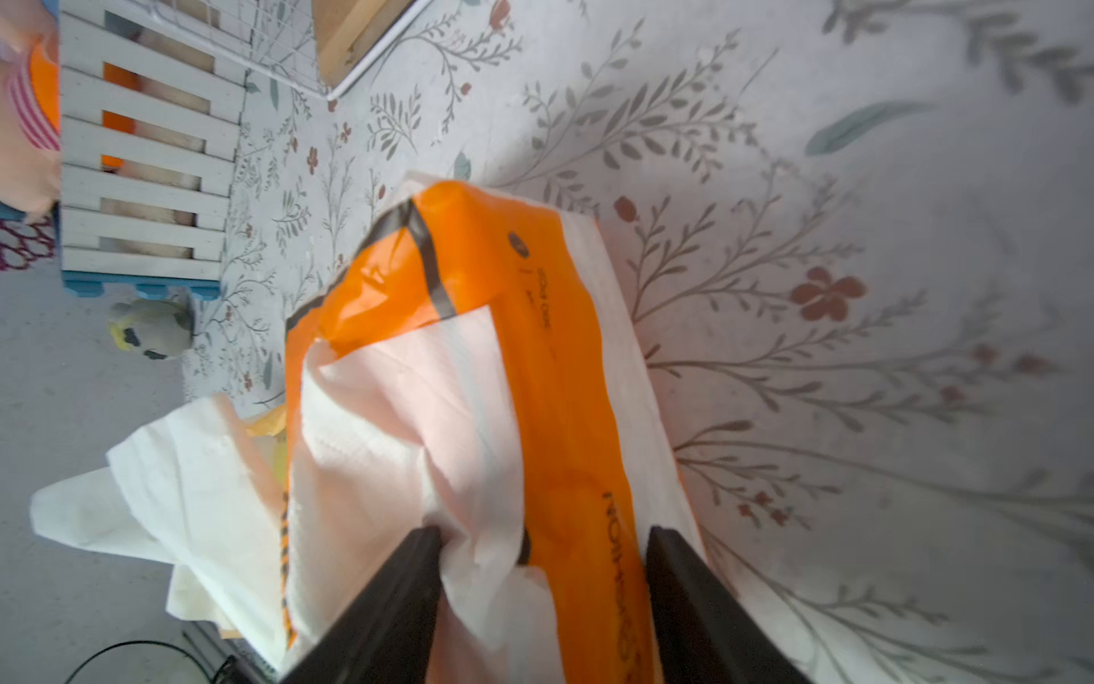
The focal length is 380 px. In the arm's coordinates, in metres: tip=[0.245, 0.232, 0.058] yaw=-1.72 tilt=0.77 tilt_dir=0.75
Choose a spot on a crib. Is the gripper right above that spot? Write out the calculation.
Crib: pixel (93, 46)
Where the gripper would land: (629, 489)
Error right in the picture ≈ -0.372 m
Error up in the picture ≈ 0.241 m
Picture right, in the arm's axes = (cos(yaw), sin(yaw)) = (cos(-1.72), sin(-1.72)) = (-0.149, -0.989)
Picture up, in the arm's axes = (-sin(yaw), cos(yaw)) = (0.989, -0.149)
Move = error right * picture right + error up * picture up = -0.372 * (-0.149, -0.989) + 0.241 * (0.989, -0.149) = (0.294, 0.332) m
Target = tip + move = (0.245, 0.232) + (0.294, 0.332) = (0.539, 0.564) m
Distance to move = sqrt(0.294^2 + 0.332^2) = 0.443 m
Lined up (within 0.02 m)? 0.443 >= 0.02, so no
